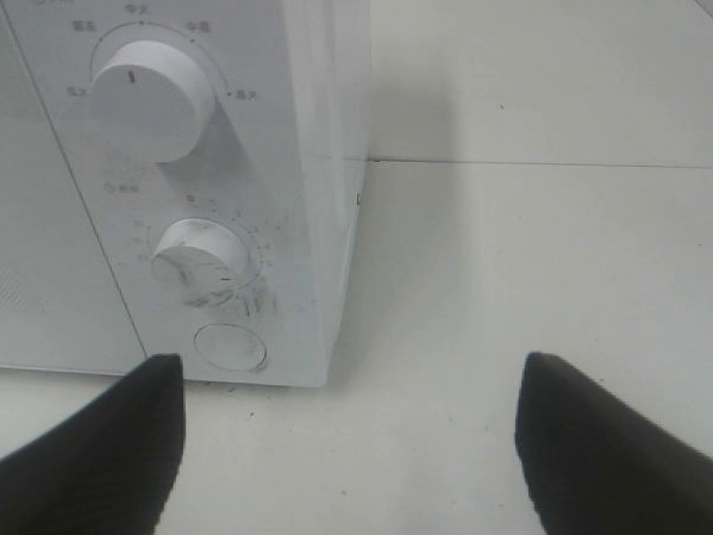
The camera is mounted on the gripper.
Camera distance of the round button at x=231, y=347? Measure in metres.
I'd estimate 0.294 metres.
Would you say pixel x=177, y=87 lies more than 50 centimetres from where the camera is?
Nope.
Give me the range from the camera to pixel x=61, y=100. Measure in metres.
0.210 metres, roughly.
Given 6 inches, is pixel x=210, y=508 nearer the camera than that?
Nope.
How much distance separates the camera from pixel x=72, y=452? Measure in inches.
About 3.2 inches from the camera.
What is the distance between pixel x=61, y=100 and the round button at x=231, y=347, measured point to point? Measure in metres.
About 0.137 metres apart.
